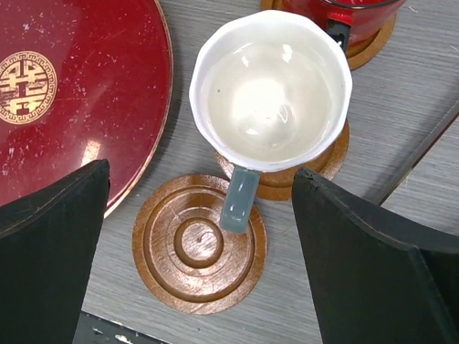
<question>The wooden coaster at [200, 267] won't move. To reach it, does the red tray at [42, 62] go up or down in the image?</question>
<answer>down</answer>
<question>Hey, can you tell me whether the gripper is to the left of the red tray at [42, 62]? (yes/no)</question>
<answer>no</answer>
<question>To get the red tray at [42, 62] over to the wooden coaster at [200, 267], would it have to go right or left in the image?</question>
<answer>right</answer>
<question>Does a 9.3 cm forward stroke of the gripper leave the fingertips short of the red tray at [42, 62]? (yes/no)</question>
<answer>yes</answer>
